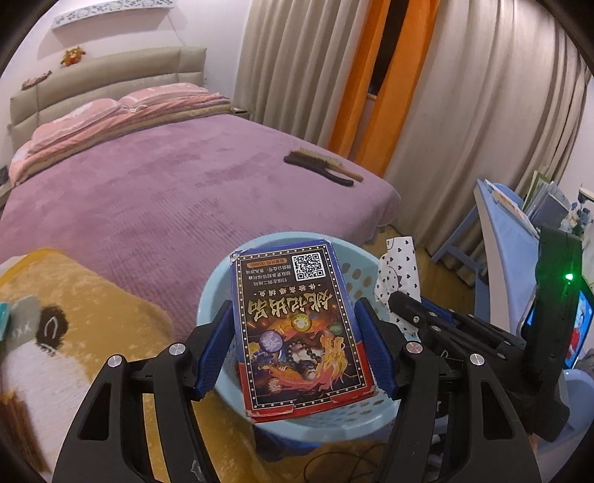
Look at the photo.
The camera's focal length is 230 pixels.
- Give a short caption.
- A gripper holds a colourful packet above a basket in a bedroom.
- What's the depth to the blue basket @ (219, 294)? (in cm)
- Roughly 23.0 centimeters from the viewpoint.
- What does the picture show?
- A black and blue gripper holds a colourful packet over a light blue basket in a bedroom with a purple-covered bed, curtains and a desk.
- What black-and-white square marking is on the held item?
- A QR code
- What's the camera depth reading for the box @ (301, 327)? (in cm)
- Somewhere near 10.1 centimeters.
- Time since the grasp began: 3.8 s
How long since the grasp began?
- The grasp began 3.8 s ago.
